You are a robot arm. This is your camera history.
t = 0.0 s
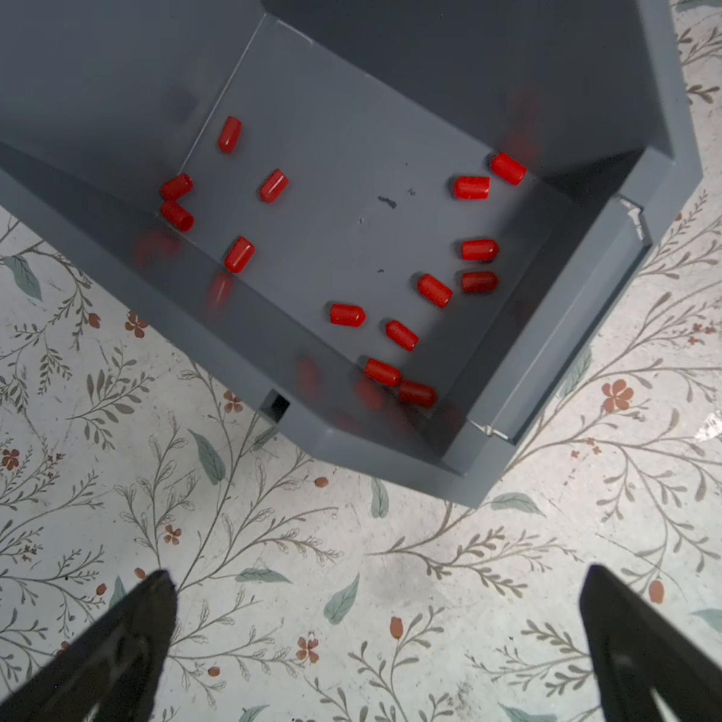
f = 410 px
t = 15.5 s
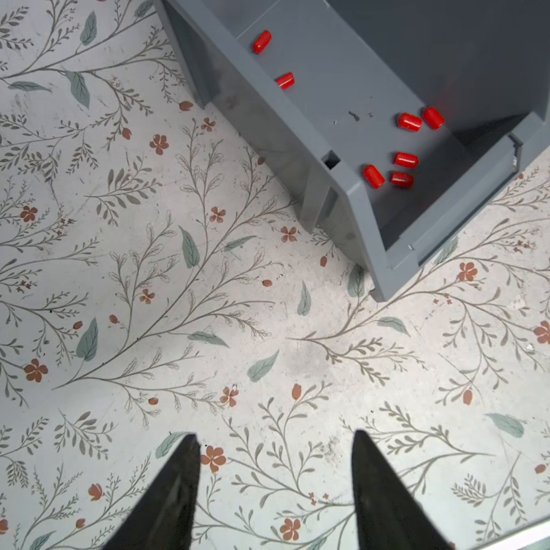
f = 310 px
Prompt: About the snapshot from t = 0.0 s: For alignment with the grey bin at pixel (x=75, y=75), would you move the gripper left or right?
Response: left

